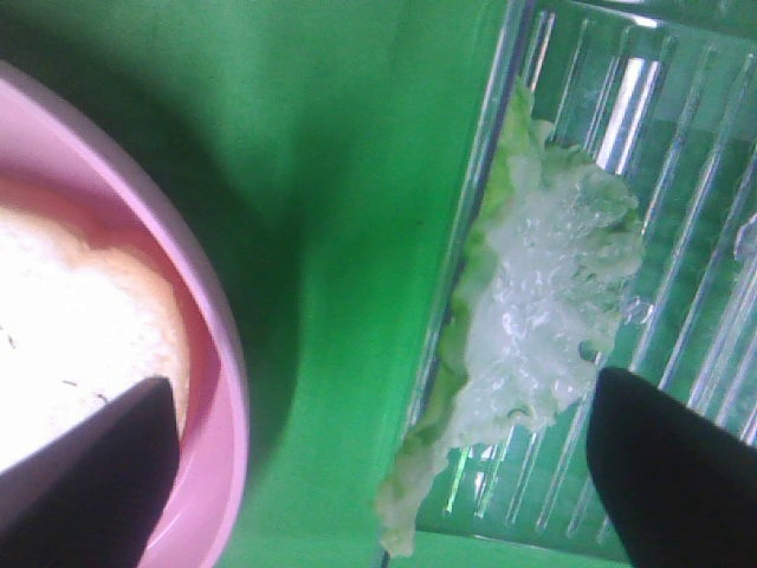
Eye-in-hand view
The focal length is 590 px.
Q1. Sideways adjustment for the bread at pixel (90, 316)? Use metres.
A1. Something like 0.072m to the left.

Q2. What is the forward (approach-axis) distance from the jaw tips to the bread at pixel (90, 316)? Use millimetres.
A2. Close to 36mm.

